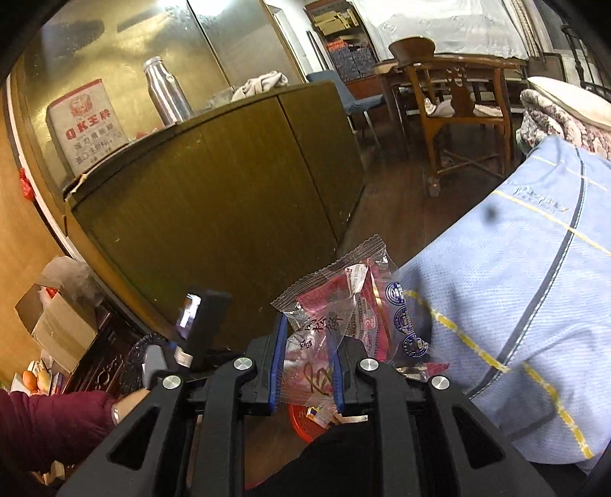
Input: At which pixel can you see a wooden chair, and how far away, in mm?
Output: <458, 115>, 703 mm
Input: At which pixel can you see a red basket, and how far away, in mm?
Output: <302, 421>, 397 mm
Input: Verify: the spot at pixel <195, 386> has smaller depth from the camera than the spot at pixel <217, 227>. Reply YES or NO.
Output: YES.
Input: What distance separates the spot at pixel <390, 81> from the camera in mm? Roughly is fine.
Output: 1123 mm.
